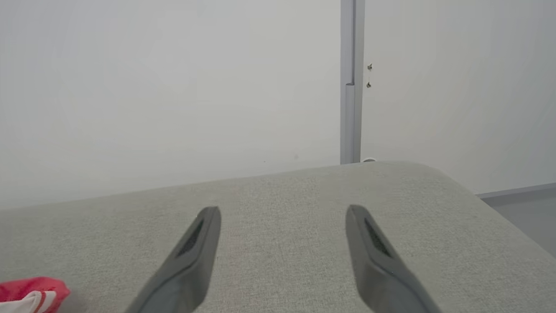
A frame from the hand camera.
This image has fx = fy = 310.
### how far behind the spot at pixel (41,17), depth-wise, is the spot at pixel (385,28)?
13.7 cm

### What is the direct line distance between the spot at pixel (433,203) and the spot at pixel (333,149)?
31.1 cm

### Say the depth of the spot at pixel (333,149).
68.5 cm

